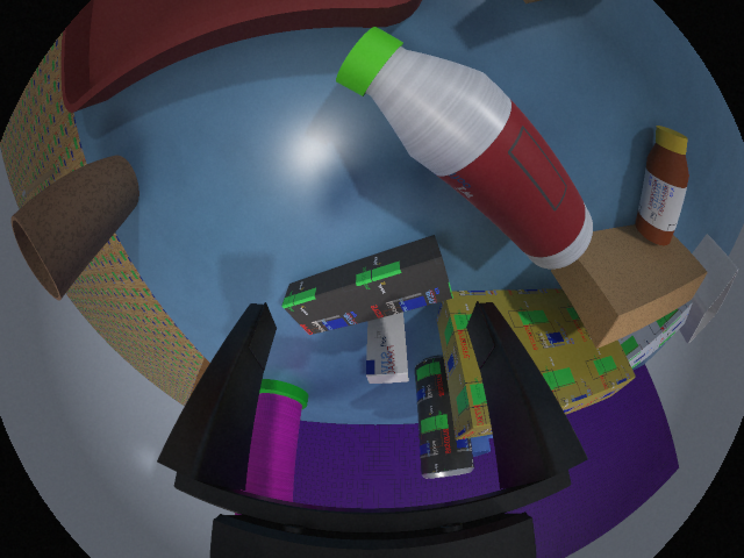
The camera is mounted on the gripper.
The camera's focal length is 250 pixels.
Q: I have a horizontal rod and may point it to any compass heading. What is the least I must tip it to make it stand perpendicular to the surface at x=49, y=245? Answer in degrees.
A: ~0°
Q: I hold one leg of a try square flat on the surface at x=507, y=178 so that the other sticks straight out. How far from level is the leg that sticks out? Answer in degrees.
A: ~79°
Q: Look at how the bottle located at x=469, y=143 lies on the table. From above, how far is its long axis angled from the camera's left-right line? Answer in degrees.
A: ~33°
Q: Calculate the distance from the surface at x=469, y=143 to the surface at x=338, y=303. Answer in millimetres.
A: ~128 mm
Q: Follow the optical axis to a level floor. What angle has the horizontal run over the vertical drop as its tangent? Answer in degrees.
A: ~42°
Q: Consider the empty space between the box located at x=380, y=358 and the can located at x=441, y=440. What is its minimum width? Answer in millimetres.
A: ~82 mm
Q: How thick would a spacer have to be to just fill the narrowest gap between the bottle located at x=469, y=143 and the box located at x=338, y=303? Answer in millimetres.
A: ~35 mm
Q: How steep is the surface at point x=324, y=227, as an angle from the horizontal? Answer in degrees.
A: ~0°
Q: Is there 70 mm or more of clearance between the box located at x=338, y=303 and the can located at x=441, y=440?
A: yes
